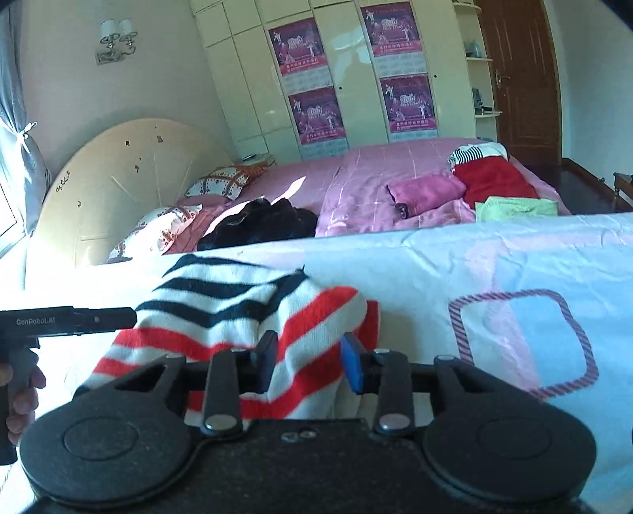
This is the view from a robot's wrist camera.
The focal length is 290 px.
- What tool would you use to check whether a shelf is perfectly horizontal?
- A spirit level
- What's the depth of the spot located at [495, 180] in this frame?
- Around 0.86 metres.
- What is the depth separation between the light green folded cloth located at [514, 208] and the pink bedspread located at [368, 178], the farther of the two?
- Looks like 0.47 metres.
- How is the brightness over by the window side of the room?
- Very bright, nearly washed out
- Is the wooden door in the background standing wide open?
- No, the wooden door looks closed.
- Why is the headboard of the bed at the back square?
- It isn't square; the headboard has a rounded, curved top.
